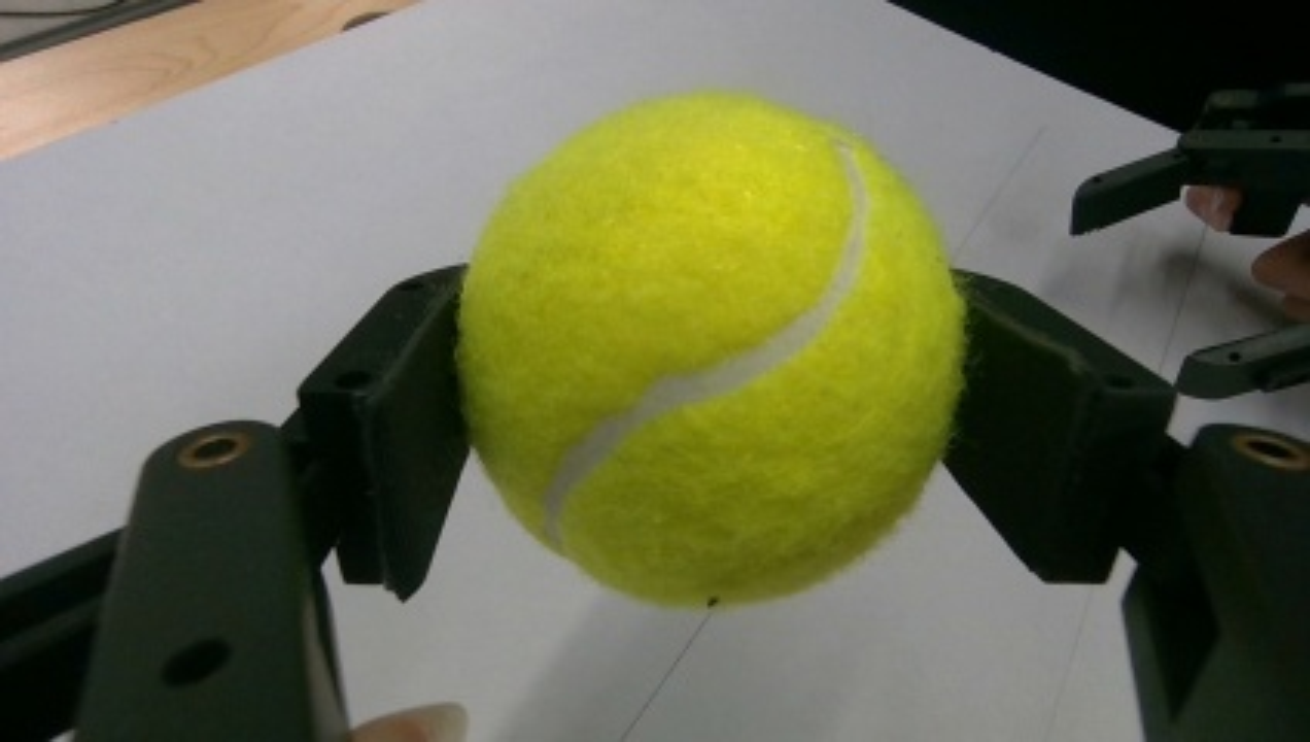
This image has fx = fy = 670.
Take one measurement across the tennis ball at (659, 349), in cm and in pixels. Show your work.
Real size ≈ 6.6 cm
Edges: (458, 349), (962, 349)
Apparent size = 962 − 458 = 504 px
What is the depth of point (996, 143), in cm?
36.2
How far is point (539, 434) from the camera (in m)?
0.082
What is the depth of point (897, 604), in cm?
19.9
